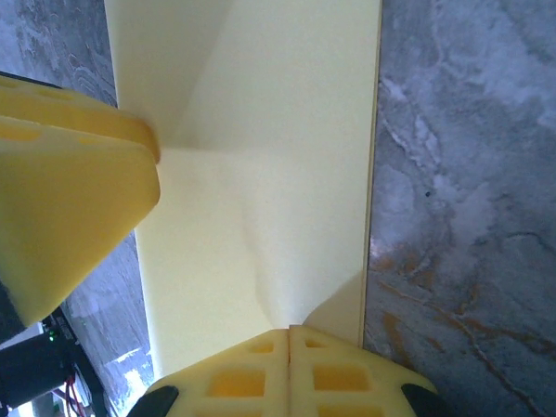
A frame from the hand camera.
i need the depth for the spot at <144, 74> 0.120 meters, roughly.
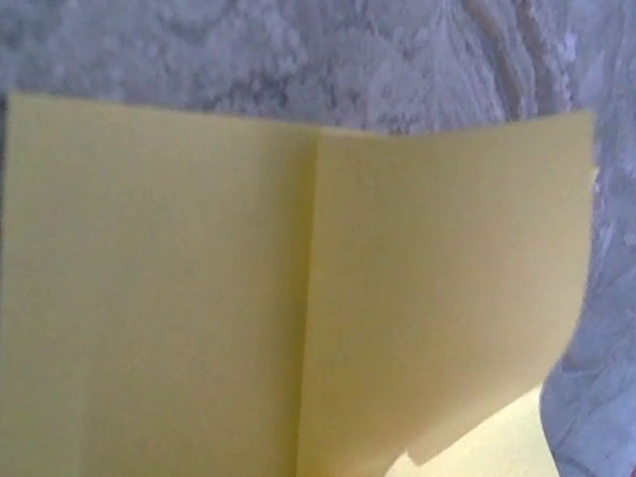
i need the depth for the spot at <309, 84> 0.064 meters, roughly.
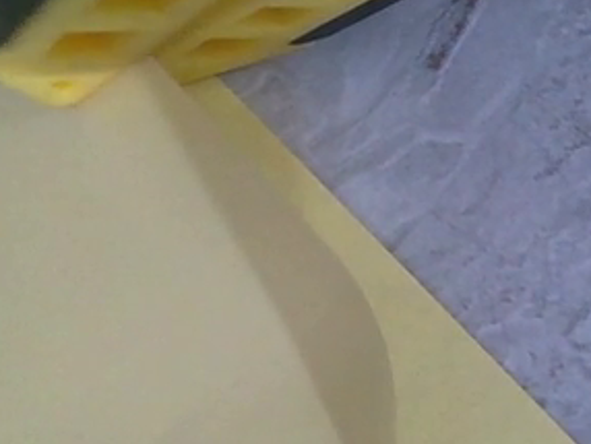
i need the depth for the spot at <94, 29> 0.094 meters, roughly.
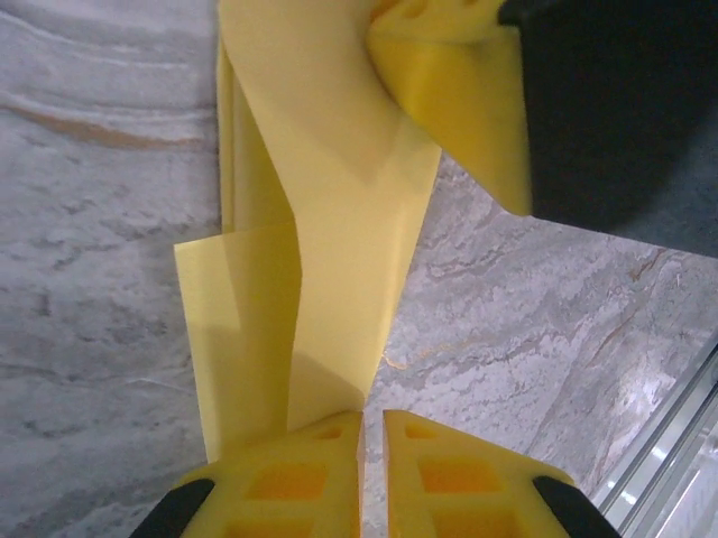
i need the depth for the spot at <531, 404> 0.141 meters, roughly.
